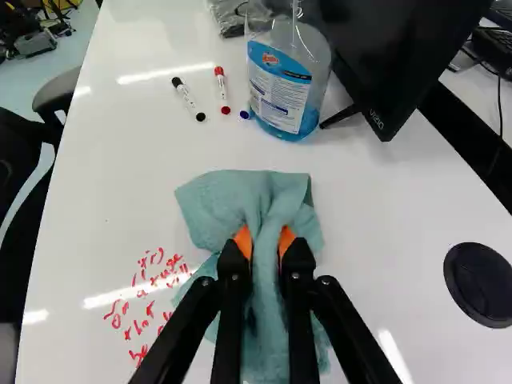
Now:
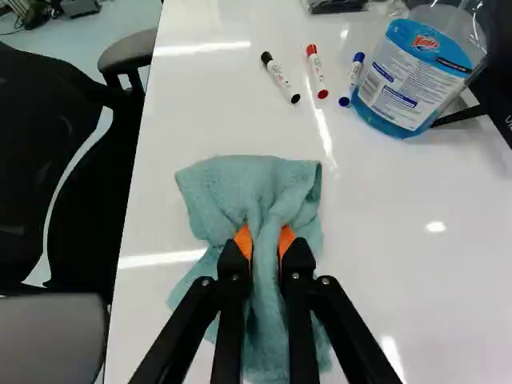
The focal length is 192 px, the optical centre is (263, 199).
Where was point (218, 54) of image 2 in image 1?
[135, 83]
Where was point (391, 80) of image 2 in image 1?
[263, 93]
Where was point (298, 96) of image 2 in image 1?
[202, 114]
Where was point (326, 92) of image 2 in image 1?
[227, 108]
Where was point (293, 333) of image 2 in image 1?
on the gripper
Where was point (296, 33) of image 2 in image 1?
[208, 57]
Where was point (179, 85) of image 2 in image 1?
[96, 116]
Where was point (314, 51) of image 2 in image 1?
[221, 72]
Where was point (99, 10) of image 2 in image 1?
[55, 47]
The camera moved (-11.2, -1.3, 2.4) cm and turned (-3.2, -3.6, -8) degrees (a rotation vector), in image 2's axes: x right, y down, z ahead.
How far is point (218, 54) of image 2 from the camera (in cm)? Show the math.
In image 1: (135, 83)
Lens distortion: small
With the camera's turn undone = (135, 83) rotated by (3.2, 3.6, 8) degrees = (165, 56)
Parallax in x = 165 − 218 = -53 px
Pixels from centre = 165 − 263 = -98 px
Depth = (focal length × move right − pixels from centre × move ahead) / parallax = (192 × (-11.2) − (-98) × 2.4) / (-53) = (-2150.4 − (-235.2)) / (-53) = -1915.2 / (-53) = 36.1 cm
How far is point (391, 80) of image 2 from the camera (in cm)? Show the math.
In image 1: (263, 93)
Lens distortion: small
With the camera's turn undone = (263, 93) rotated by (3.2, 3.6, 8) degrees = (291, 80)
Parallax in x = 291 − 391 = -100 px
Pixels from centre = 291 − 263 = 28 px
Depth = (focal length × move right − pixels from centre × move ahead) / parallax = (192 × (-11.2) − 28 × 2.4) / (-100) = (-2150.4 − 67.2) / (-100) = -2217.6 / (-100) = 22.2 cm
